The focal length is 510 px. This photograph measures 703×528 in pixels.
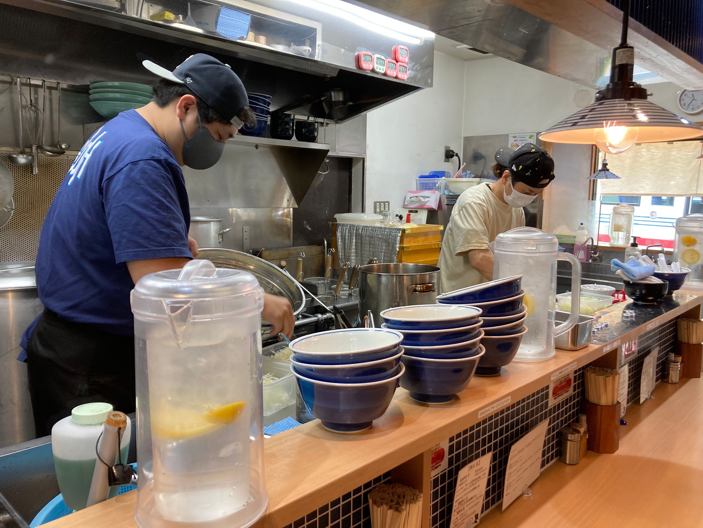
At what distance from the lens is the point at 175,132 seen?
1.60m

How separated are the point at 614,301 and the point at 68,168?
9.67 feet

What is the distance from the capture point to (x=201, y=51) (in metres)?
2.93

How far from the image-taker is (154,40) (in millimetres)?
2928

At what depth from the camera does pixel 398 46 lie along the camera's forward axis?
3320 millimetres

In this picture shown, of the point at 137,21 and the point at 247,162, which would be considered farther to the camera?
the point at 247,162

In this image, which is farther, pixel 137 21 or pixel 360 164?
pixel 360 164

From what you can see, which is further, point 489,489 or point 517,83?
point 517,83

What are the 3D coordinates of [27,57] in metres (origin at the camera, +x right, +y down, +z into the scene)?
(-1.71, -1.09, 2.66)

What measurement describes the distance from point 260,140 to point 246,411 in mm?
2891

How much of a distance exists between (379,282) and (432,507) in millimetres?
890

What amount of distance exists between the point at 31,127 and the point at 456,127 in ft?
15.7

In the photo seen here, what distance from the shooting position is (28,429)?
99.5 inches

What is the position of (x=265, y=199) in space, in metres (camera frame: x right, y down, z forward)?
(-0.68, -0.51, 4.02)

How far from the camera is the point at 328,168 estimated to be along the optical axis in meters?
4.51

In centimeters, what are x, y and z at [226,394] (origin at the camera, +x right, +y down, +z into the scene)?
(-16, 17, 65)

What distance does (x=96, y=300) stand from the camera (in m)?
1.51

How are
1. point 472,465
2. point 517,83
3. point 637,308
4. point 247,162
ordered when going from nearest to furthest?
point 472,465, point 637,308, point 247,162, point 517,83

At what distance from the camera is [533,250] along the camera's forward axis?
1382 mm

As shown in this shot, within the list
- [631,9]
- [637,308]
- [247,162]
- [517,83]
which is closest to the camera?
[631,9]

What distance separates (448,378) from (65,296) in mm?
1186

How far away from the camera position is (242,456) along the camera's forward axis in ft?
2.23

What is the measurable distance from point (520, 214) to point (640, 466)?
180 centimetres
